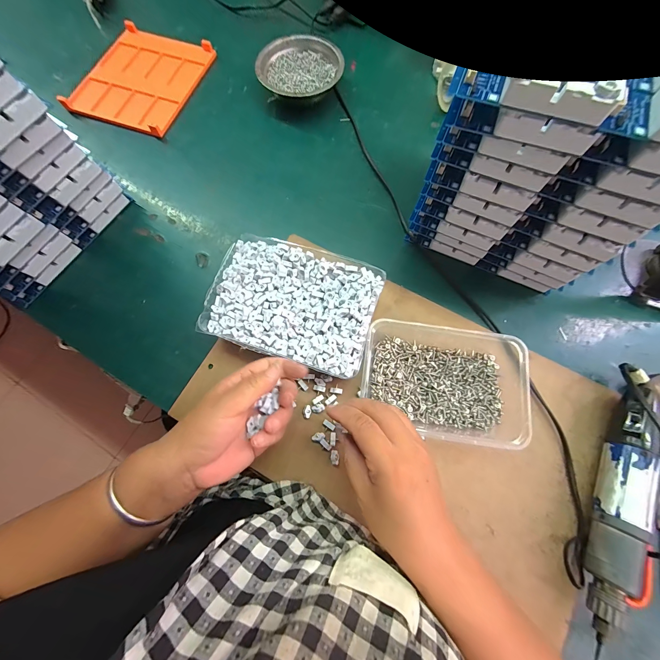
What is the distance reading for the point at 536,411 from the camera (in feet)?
1.020

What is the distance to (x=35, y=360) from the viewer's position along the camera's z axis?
112.6 cm

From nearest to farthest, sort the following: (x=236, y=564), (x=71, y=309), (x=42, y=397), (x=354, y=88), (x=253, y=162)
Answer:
(x=236, y=564) < (x=71, y=309) < (x=253, y=162) < (x=354, y=88) < (x=42, y=397)

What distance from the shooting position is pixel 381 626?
16.6 centimetres

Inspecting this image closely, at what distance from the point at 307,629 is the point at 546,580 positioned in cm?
26.2

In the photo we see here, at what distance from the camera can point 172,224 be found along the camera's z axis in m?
0.392

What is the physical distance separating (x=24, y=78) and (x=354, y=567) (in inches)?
32.24

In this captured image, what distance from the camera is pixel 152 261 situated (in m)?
0.378

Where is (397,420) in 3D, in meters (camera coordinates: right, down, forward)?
(0.054, 0.073, 0.228)

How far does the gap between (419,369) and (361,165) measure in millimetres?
302

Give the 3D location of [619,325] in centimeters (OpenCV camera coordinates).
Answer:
(35.2, -0.6, 34.8)

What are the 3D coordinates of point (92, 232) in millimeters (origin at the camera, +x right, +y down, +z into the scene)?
(-317, -131, 382)

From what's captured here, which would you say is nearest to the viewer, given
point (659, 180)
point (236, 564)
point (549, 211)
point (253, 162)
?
point (236, 564)

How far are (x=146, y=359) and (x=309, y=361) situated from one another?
0.205 meters

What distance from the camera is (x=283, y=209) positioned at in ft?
1.301

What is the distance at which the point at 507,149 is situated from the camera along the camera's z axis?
22.0 centimetres

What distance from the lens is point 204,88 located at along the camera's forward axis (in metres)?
0.461

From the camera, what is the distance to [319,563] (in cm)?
18.8

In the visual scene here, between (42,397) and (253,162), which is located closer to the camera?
(253,162)

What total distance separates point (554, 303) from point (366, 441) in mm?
314

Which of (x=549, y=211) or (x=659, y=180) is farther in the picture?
(x=549, y=211)

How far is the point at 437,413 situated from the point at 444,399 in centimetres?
1.8

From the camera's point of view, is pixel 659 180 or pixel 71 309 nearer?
pixel 659 180
